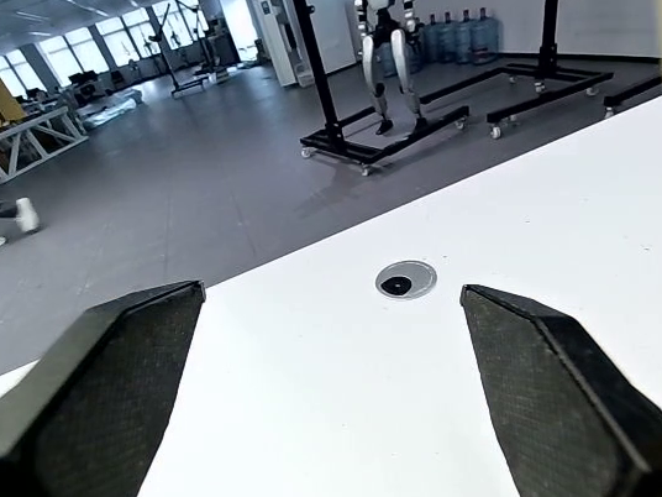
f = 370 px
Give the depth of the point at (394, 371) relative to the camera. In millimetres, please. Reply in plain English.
It's about 279 mm away.
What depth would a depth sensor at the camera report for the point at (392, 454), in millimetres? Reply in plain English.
I'd say 231 mm.
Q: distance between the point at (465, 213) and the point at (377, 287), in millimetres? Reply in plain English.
~148 mm
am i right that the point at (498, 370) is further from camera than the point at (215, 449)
No
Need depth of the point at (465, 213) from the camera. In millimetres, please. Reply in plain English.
426 mm.
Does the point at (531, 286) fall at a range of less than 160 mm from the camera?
No
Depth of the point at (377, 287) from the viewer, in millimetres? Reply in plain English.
362 mm.
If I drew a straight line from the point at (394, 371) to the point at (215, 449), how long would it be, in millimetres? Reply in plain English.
Around 141 mm.
